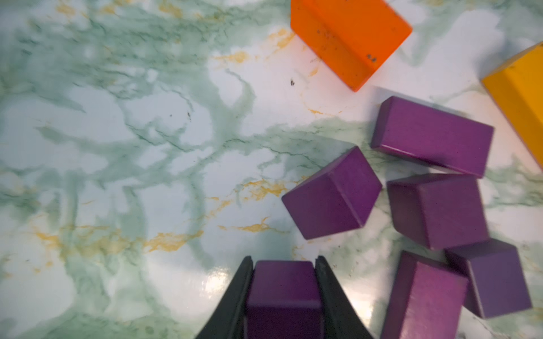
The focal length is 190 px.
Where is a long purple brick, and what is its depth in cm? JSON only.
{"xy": [283, 305], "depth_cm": 6.7}
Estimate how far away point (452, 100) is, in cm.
12.2
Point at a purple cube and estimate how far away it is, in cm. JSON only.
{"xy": [329, 204], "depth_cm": 9.7}
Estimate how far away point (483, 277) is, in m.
0.10
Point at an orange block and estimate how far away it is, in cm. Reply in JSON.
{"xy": [353, 32], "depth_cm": 9.5}
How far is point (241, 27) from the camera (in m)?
0.13
